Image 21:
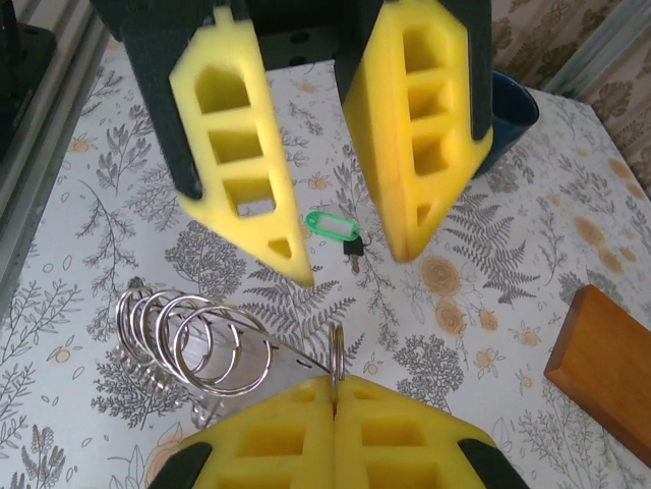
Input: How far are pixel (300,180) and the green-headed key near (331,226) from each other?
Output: Roughly 5.7 centimetres
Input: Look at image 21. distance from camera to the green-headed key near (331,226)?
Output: Roughly 34.9 centimetres
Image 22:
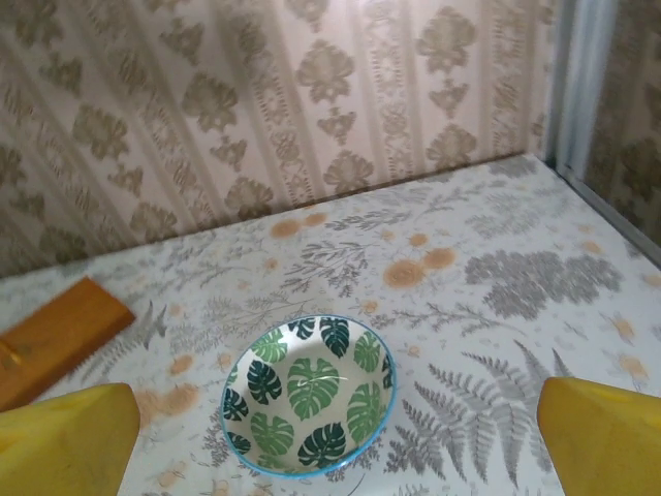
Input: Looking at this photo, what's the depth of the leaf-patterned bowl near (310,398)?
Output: Roughly 31.4 centimetres
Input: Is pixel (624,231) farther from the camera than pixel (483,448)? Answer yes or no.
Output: Yes
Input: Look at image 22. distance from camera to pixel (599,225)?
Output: Roughly 40.4 centimetres
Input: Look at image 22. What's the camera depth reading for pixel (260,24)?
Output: Roughly 43.0 centimetres
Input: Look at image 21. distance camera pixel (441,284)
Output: Roughly 35.7 centimetres
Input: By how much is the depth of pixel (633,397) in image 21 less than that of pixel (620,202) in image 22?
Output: 13.0 centimetres
